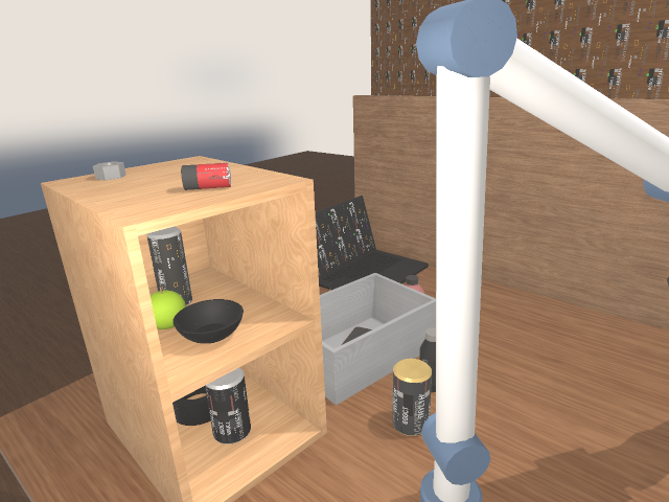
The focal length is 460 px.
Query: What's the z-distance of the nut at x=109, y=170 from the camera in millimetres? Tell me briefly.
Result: Around 704 millimetres.
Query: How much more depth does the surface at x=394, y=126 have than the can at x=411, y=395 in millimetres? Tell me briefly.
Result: Depth difference is 641 millimetres.
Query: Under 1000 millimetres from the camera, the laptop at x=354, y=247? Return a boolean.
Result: False
